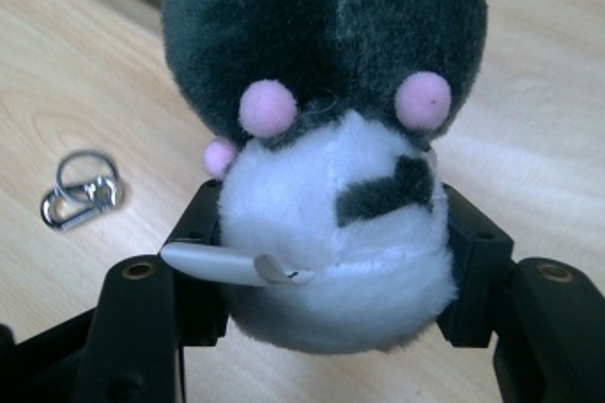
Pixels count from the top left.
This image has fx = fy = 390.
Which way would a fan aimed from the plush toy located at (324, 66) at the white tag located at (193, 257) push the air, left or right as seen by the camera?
Left

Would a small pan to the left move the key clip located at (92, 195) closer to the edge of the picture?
No

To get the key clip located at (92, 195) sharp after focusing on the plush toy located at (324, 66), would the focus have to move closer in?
No

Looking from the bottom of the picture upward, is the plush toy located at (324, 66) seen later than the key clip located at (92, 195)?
Yes

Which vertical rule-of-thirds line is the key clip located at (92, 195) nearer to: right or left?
Left

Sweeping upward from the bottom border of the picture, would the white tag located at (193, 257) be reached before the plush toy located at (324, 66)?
Yes

